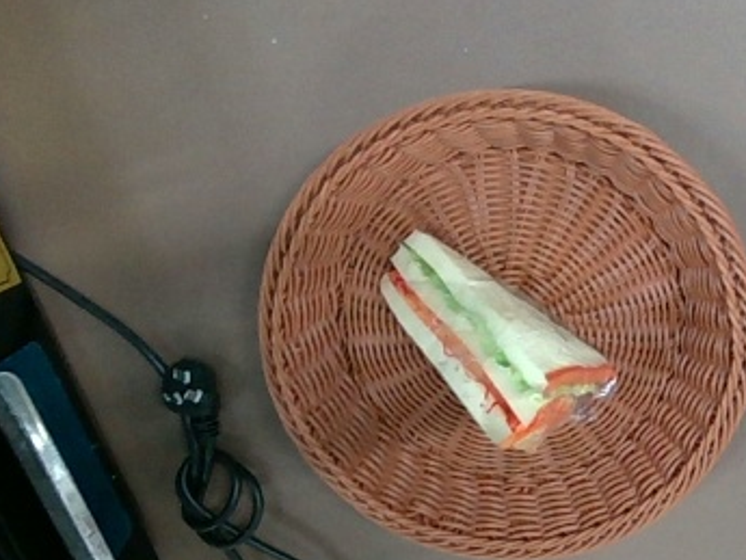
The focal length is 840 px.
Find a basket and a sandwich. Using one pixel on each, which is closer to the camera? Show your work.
Basket: pixel (656, 219), depth ≈ 49.8 cm
Sandwich: pixel (496, 342), depth ≈ 44.6 cm
Depths: 44.6 < 49.8
Closer: sandwich
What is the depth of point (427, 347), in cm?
48.1
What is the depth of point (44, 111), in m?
0.52
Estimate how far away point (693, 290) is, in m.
0.50
